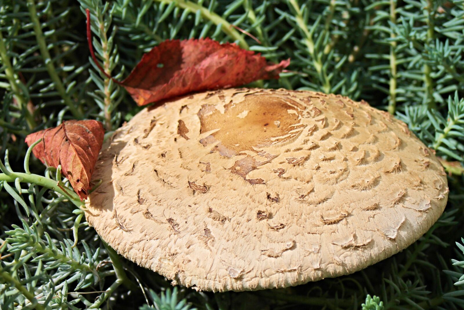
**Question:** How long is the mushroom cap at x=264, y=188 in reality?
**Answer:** approximately 133 mm

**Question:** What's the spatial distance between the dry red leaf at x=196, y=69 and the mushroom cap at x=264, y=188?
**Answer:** approximately 78 mm

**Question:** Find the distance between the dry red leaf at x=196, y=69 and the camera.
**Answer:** approximately 275 mm

